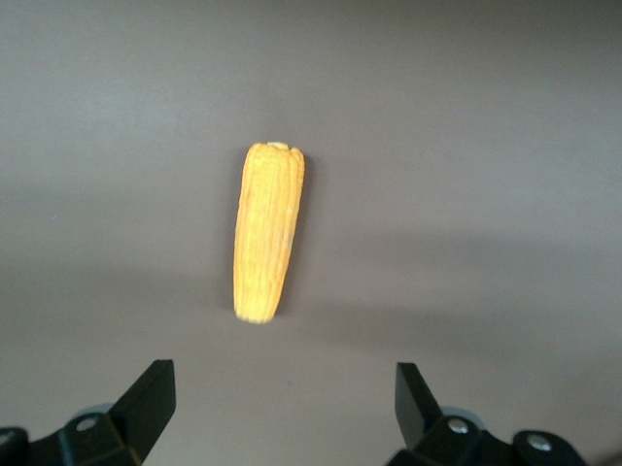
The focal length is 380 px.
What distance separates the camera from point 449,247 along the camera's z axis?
350mm

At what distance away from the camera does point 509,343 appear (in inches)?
14.33

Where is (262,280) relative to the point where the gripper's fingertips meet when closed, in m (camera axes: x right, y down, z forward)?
(-0.032, -0.021, 0.152)

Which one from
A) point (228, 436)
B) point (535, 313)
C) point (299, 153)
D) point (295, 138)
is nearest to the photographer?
point (299, 153)

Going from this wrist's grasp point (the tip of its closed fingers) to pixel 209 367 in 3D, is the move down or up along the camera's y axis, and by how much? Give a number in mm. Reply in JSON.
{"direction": "down", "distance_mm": 73}

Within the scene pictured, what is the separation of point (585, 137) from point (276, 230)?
28.6cm

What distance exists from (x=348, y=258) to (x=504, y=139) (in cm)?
17.6

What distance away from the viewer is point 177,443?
388 mm

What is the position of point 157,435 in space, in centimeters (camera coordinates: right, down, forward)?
(-5.6, 7.2, 13.4)

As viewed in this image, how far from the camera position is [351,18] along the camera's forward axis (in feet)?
1.05

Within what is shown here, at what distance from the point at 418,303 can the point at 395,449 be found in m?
0.16

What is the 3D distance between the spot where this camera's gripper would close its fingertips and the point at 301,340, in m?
0.21

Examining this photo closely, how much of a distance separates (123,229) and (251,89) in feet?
0.58

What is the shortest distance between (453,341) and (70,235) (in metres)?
0.38

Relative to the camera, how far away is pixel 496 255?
350 mm

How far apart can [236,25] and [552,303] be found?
0.39 meters

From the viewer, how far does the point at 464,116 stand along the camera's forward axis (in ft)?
1.08

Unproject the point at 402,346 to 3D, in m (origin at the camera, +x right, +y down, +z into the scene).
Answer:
(0.087, 0.109, 0.366)

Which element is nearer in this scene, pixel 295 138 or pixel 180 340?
pixel 295 138

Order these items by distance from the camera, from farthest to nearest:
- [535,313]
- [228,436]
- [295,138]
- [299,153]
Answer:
[228,436] → [535,313] → [295,138] → [299,153]

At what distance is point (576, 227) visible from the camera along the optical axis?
34.4cm

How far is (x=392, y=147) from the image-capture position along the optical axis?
336mm

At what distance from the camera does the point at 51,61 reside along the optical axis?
1.080 ft

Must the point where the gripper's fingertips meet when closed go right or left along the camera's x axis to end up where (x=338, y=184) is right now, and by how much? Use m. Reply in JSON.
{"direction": "right", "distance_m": 0.034}

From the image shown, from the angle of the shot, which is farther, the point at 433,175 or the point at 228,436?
the point at 228,436

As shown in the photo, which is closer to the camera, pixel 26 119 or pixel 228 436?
pixel 26 119

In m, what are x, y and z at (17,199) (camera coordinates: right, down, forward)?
(-0.278, -0.033, 0.349)
